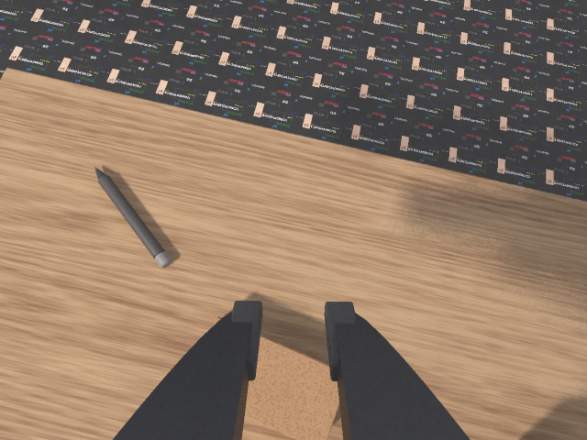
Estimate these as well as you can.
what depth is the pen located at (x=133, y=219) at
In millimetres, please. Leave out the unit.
263
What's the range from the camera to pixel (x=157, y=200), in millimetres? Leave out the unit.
278
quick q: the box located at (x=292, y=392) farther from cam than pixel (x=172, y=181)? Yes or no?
No
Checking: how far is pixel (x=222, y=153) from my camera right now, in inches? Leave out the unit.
11.5
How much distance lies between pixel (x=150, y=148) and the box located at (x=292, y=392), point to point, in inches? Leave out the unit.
8.4
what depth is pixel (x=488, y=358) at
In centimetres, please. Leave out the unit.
26.0
